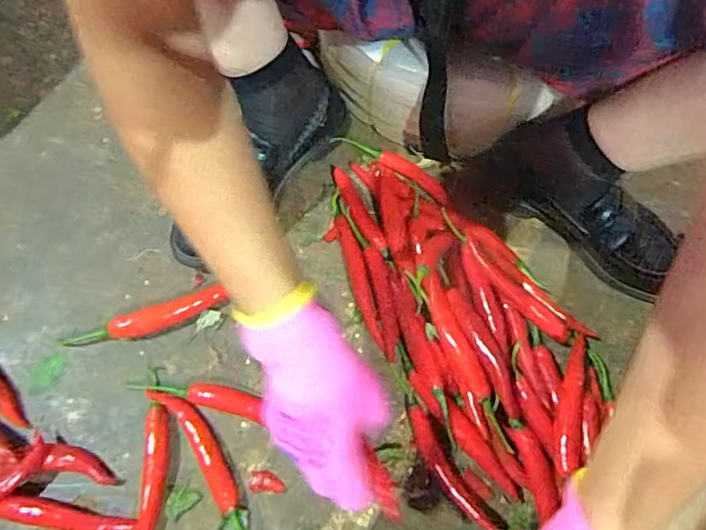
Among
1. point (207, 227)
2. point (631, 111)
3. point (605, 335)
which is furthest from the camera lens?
point (605, 335)

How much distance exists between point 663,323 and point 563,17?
24.7 centimetres

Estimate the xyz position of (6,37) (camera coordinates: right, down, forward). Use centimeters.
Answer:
(-42.6, -28.2, 67.5)

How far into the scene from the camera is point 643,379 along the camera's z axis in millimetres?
295

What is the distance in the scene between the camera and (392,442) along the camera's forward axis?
507 mm

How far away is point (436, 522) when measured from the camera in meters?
0.48

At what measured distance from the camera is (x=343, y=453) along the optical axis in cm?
37.2

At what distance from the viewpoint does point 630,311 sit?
1.771 ft

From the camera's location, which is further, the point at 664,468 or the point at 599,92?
the point at 599,92

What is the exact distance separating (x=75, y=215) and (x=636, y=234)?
0.57 meters

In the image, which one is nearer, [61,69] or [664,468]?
[664,468]

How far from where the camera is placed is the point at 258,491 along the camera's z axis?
1.601ft

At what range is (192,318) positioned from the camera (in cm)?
54.5

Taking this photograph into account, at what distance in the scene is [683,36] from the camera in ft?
1.11

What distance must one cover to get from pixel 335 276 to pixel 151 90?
290 millimetres

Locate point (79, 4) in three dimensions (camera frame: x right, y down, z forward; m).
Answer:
(-0.144, -0.139, 0.288)

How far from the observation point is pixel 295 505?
488 millimetres

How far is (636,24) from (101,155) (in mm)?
540

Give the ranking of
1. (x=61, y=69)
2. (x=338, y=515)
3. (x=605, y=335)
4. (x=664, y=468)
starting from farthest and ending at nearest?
1. (x=61, y=69)
2. (x=605, y=335)
3. (x=338, y=515)
4. (x=664, y=468)

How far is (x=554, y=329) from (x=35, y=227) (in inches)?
21.34

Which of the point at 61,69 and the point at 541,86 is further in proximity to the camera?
the point at 61,69

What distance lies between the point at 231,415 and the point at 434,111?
338 millimetres

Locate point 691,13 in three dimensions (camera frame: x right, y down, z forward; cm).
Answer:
(21.6, -16.0, 32.9)
